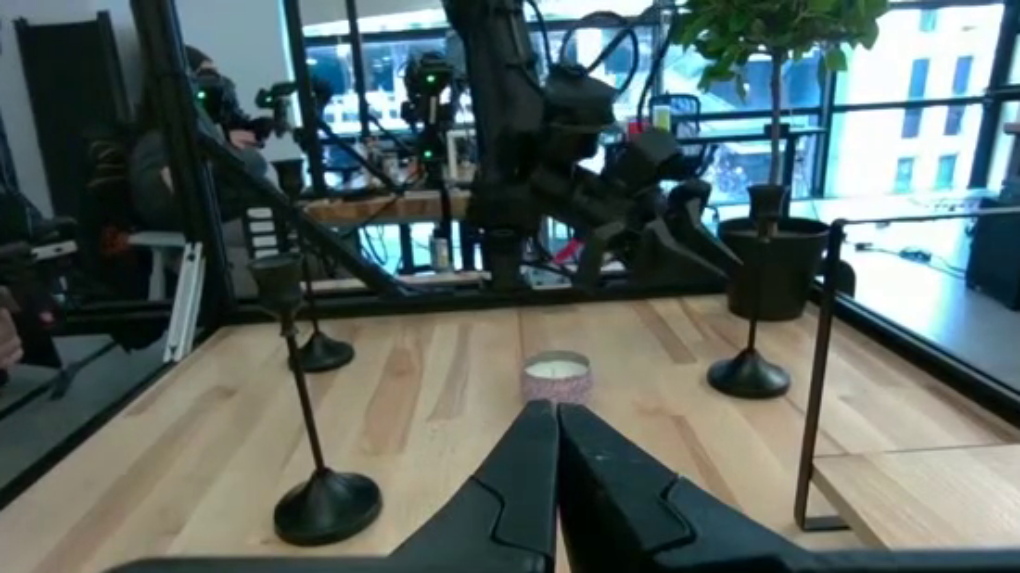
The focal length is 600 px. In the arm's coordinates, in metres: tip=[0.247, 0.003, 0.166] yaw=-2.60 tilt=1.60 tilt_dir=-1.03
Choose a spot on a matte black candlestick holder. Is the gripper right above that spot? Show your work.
Matte black candlestick holder: at (329, 509)
Spot straight below the gripper: below the picture
Offset right in the picture ~ -0.139 m
Offset up in the picture ~ 0.218 m
Picture right, in the arm's axes = (cos(yaw), sin(yaw)) = (cos(-2.60), sin(-2.60)) = (-0.857, -0.516)
Picture up, in the arm's axes = (-sin(yaw), cos(yaw)) = (0.516, -0.857)
Move = offset right * picture right + offset up * picture up = -0.139 * (-0.857, -0.516) + 0.218 * (0.516, -0.857) = (0.232, -0.115) m
Target = tip + move = (0.247, 0.003) + (0.232, -0.115) = (0.479, -0.112) m
Distance to move = sqrt(0.232**2 + (-0.115)**2) = 0.259 m
Lined up (within 0.02 m)? 0.259 >= 0.02, so no
